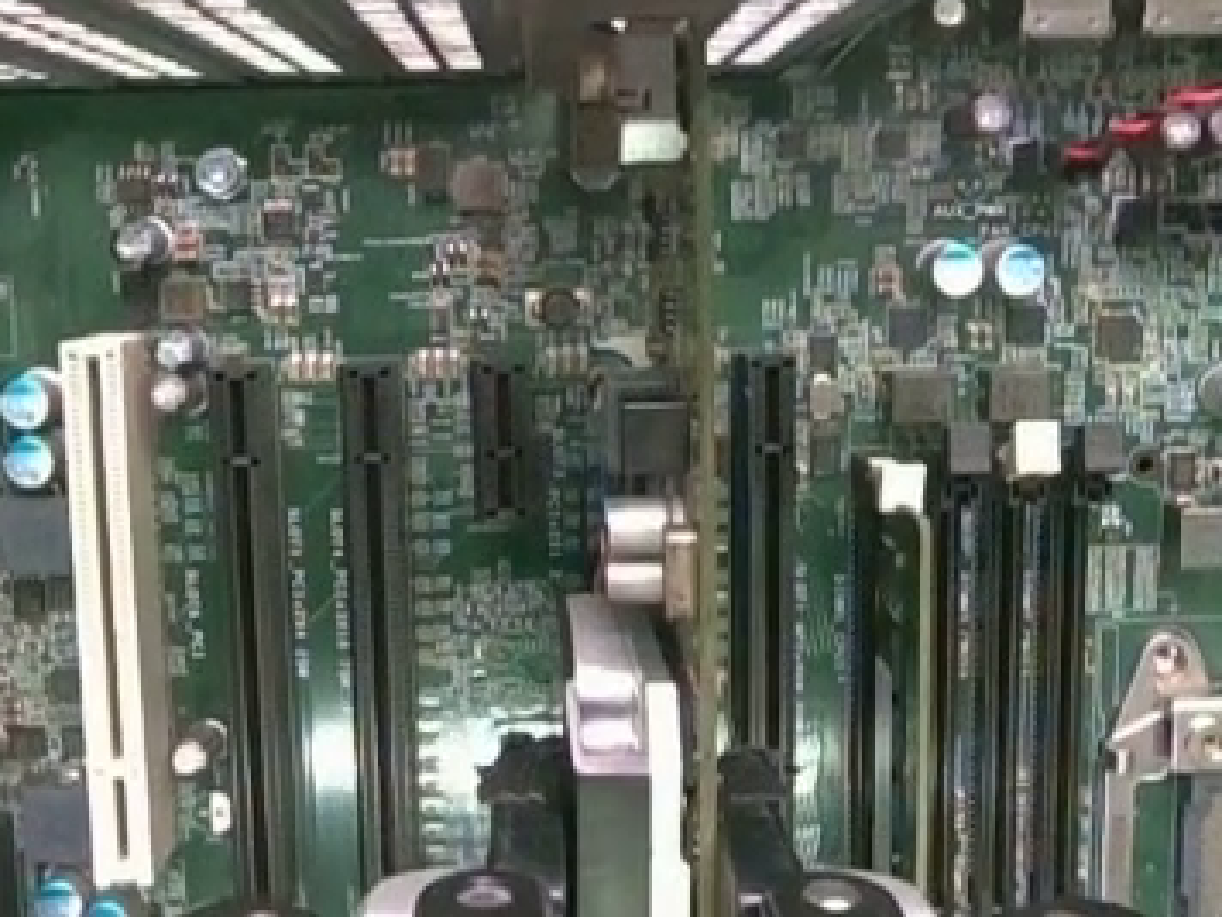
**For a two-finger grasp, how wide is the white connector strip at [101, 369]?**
0.5 inches

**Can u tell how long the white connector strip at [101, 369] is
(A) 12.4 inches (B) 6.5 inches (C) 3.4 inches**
(C)

